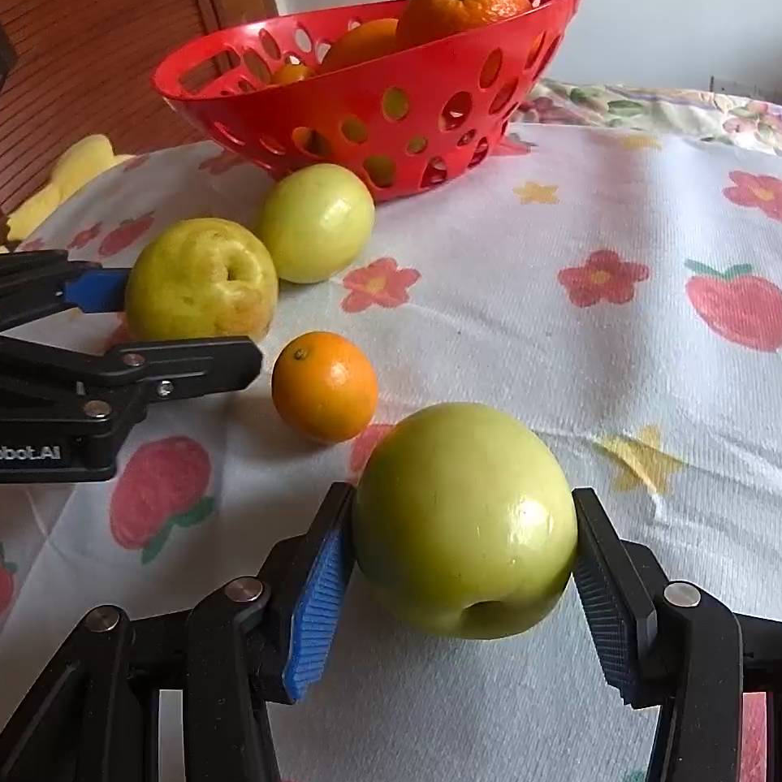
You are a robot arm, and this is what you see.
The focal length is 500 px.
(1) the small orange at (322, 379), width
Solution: 3.2 centimeters
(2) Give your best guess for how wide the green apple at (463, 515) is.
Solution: 4.5 centimeters
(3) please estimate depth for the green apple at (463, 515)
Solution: 8.7 centimeters
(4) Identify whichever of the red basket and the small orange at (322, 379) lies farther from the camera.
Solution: The red basket
